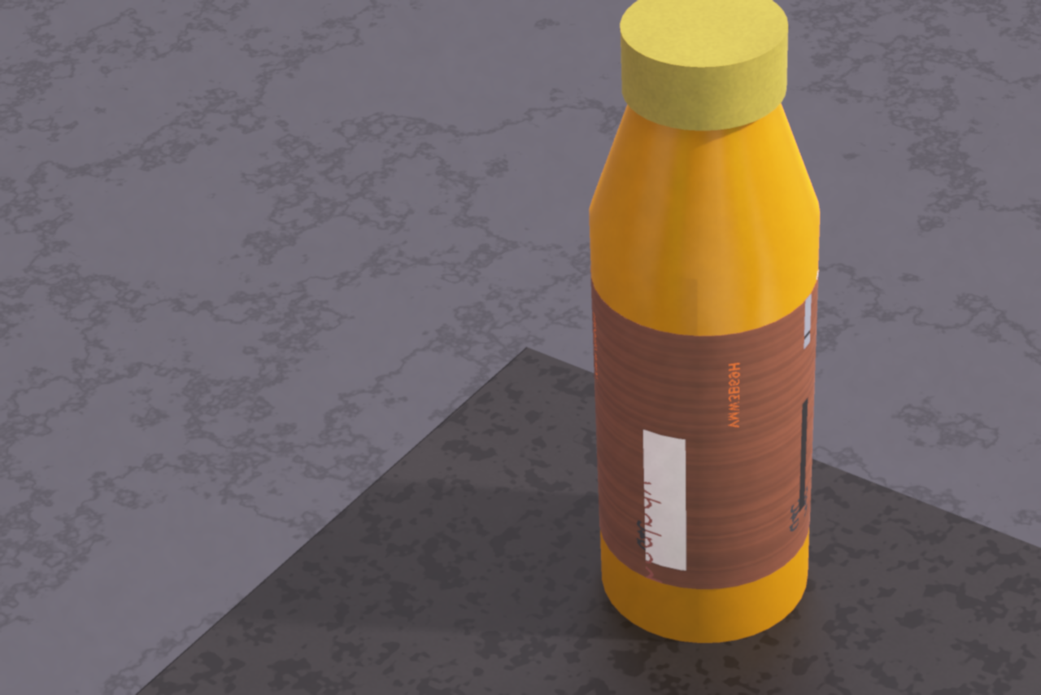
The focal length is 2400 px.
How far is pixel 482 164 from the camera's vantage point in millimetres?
2252

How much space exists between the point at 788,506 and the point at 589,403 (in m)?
0.089

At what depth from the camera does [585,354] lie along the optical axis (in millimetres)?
2010

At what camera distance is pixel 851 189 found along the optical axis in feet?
7.185

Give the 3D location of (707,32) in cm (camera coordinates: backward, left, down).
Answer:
(-42.8, -3.3, -5.6)

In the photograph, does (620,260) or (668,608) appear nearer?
(620,260)

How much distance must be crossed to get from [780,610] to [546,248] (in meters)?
1.649

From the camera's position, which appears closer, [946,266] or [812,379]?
[812,379]

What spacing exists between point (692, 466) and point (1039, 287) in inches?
64.77

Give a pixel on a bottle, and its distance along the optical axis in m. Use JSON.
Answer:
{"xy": [704, 325], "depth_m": 0.444}

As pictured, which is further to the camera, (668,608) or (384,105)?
(384,105)

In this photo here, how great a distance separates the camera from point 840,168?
7.276ft

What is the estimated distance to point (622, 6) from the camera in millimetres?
2481

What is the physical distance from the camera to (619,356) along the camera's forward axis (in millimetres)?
458

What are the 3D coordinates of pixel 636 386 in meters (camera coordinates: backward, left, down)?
(-0.458, -0.022, 0.007)

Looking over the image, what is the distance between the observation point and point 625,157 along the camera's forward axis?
44.0 cm

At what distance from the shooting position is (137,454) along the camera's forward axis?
1.932 metres
